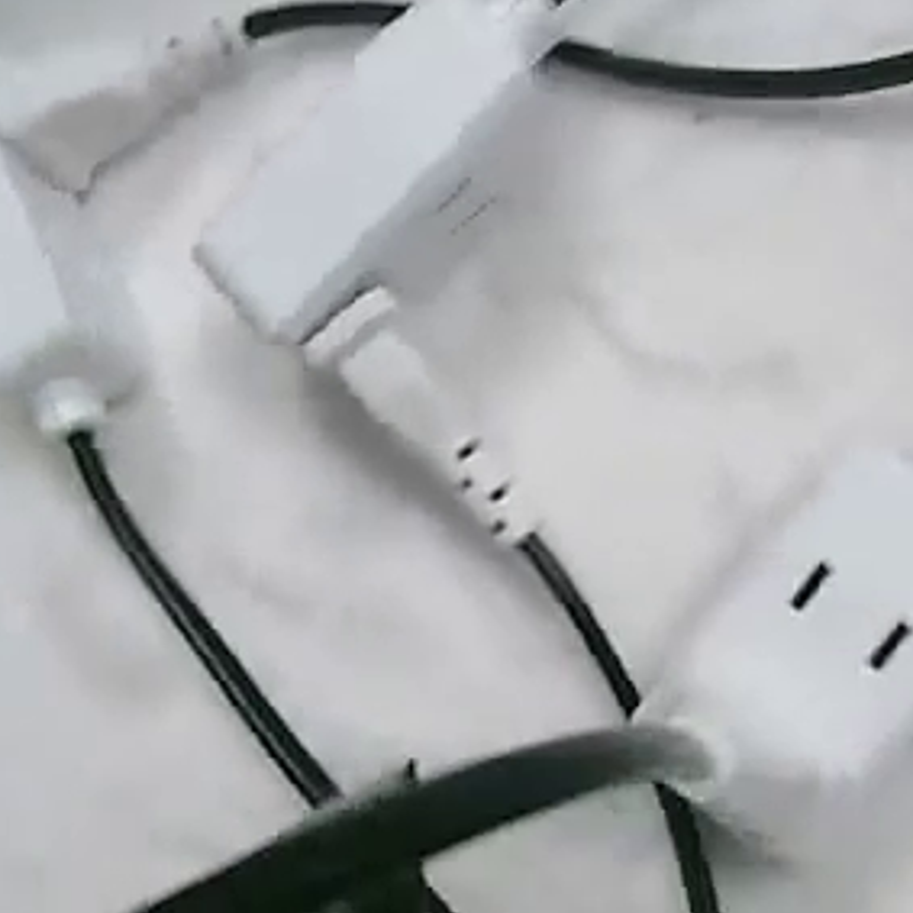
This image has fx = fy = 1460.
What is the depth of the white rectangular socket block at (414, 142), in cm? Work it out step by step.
Real span: about 5.6 cm
Edge pixels: (248, 320), (543, 4)
Apparent span = sqrt((543 - 248)^2 + (320 - 4)^2) = 432 px
Distance from the camera = focal length * real span / apparent span = 1460 * 5.6 / 432 = 18.9 cm
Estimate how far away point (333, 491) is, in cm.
21.3
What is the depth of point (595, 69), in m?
0.191
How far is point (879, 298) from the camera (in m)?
0.188
